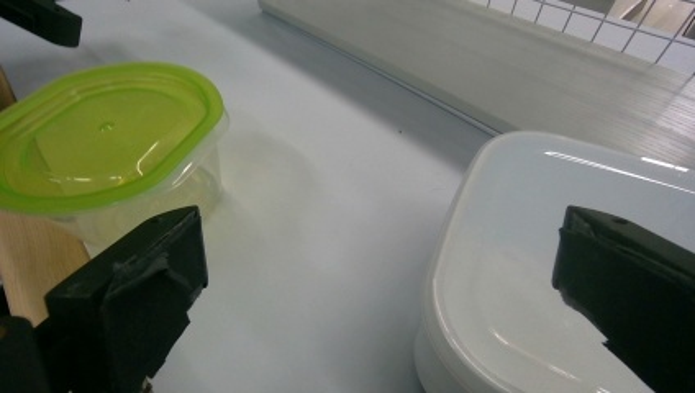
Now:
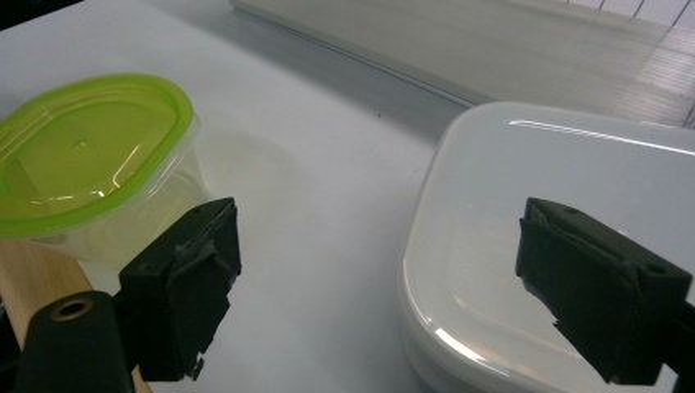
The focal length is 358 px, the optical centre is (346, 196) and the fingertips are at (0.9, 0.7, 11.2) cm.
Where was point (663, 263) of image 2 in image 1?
out of view
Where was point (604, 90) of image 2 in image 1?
[625, 131]
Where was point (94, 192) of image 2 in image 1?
[113, 177]
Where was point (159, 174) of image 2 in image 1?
[184, 167]
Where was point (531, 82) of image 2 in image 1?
[555, 116]
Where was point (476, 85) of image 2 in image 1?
[500, 113]
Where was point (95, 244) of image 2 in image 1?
[105, 230]
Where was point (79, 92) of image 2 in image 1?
[110, 75]
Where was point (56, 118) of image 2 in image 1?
[85, 99]
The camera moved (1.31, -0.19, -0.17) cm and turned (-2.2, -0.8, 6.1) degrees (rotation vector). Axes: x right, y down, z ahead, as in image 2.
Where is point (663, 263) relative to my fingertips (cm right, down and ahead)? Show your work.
In image 1: out of view, so can't triangulate
Depth ≈ 6.4 cm
Right of the camera = (x - centre x) * depth / focal length = (663 - 346) * 6.4 / 358 = 5.7 cm
Down from the camera = (y - centre y) * depth / focal length = (263 - 196) * 6.4 / 358 = 1.2 cm
From the fingertips = (right, down, depth) - fingertips = (5.7, 1.2, 6.4) - (0.9, 0.7, 11.2) = (4.8, 0.5, -4.8) cm
Between the fingers? maybe
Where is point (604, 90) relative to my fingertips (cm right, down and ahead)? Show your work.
In image 1: (625, 131)
Lens distortion: small
Corrected for the turn = (625, 131) rotated by (2.2, 0.8, -6.1) degrees = (626, 86)
Parallax in x = 626 - 604 = 22 px
Pixels from centre = 626 - 346 = 280 px
Depth = (focal length * move right - pixels from centre * move ahead) / parallax = (358 * 1.31 - 280 * (-0.17)) / 22 = (468.98 - (-47.6)) / 22 = 516.58 / 22 = 23.5 cm
Right of the camera ≈ 17.1 cm
Down from the camera ≈ -7.0 cm
From the fingertips = (right, down, depth) - fingertips = (17.1, -7.0, 23.5) - (0.9, 0.7, 11.2) = (16.2, -7.7, 12.3) cm
Between the fingers? no
